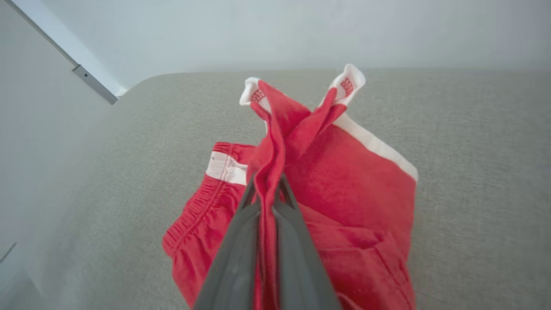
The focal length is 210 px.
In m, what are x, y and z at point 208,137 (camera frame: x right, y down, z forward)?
(-0.099, -0.049, 0.311)

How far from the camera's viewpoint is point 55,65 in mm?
852

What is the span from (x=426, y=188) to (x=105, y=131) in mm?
594

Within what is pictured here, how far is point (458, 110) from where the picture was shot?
0.218 m

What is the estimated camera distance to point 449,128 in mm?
208

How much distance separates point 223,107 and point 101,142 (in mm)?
291

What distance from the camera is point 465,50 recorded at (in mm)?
346

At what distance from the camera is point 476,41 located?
32.9 centimetres

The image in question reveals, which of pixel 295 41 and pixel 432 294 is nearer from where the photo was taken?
pixel 432 294

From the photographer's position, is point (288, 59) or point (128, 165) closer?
point (128, 165)

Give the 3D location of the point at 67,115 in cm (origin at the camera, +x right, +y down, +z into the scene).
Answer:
(-94.3, -24.9, 92.0)

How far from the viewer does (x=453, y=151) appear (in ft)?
0.631

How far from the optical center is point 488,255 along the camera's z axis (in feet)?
0.467

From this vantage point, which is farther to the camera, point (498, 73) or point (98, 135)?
point (98, 135)

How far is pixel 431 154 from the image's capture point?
19.7 centimetres

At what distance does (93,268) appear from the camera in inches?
10.26

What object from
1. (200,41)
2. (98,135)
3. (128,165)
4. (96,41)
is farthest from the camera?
(96,41)

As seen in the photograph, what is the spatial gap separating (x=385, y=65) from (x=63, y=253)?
64.9 centimetres

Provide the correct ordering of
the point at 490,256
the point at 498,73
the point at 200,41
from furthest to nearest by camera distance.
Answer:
the point at 200,41 → the point at 498,73 → the point at 490,256

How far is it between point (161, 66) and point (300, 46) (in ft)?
1.868

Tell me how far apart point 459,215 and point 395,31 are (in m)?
0.364

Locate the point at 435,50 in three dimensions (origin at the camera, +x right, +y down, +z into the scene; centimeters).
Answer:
(28.6, -21.6, 36.7)

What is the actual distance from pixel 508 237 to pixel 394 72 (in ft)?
0.770
